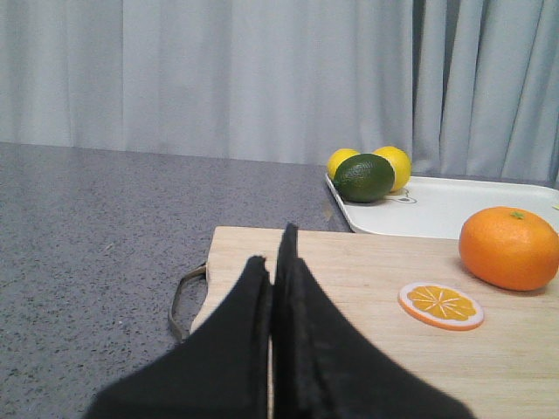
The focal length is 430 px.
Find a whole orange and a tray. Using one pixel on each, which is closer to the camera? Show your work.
Whole orange: at (507, 244), depth ≈ 32.8 cm
Tray: at (431, 207), depth ≈ 58.2 cm
Depths: 32.8 < 58.2
Answer: whole orange
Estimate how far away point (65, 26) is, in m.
0.684
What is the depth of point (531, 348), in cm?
26.9
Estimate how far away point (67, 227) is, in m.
0.426
